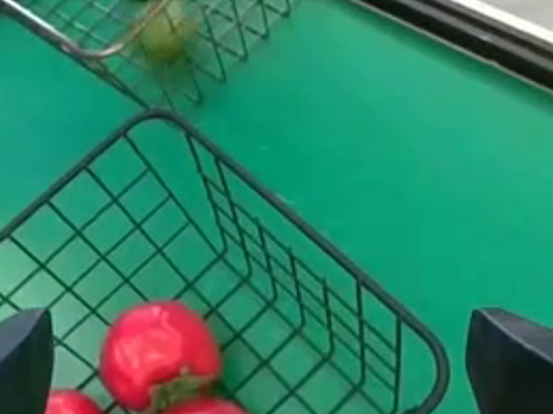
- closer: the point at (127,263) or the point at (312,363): point at (312,363)
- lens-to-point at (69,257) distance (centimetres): 50.3
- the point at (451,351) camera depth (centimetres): 41.2
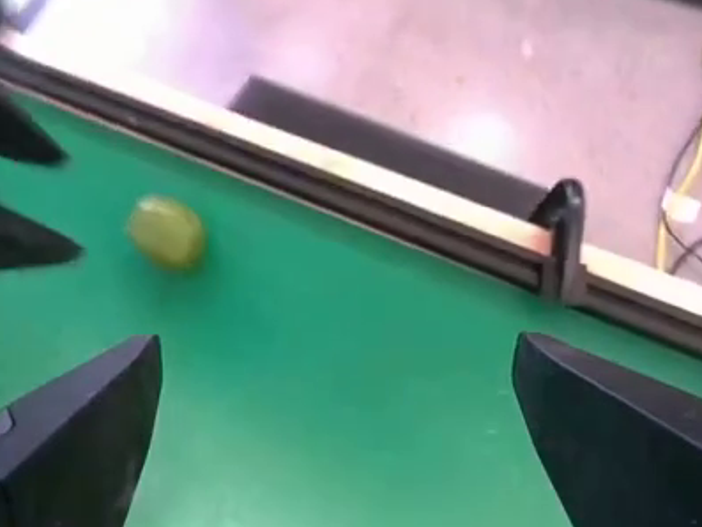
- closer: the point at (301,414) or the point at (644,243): point at (301,414)
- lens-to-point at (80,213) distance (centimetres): 40.9
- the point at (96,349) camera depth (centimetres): 37.9
